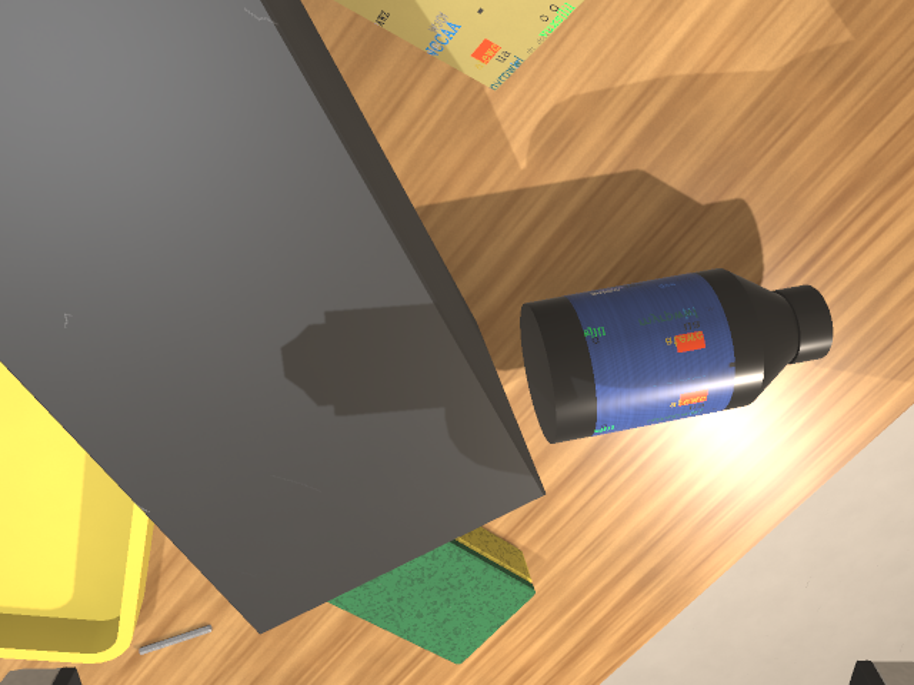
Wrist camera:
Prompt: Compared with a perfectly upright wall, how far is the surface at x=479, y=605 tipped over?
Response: approximately 90°

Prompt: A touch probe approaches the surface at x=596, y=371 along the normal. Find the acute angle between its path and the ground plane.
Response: approximately 65°

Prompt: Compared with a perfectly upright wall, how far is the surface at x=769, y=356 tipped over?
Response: approximately 58°

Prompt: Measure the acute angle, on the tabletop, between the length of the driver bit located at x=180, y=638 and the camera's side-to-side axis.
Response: approximately 16°

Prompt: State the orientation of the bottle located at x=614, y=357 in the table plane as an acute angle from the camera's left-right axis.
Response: approximately 7°

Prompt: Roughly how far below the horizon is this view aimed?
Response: approximately 62°

